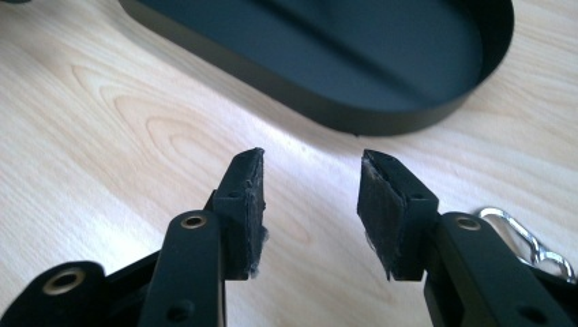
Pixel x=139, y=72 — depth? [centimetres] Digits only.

20.1

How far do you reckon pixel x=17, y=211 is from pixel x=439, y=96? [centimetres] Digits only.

25.9

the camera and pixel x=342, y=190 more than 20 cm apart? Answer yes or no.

No

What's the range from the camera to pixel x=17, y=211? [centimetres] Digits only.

16.8

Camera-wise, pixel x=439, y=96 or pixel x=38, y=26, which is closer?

pixel x=439, y=96

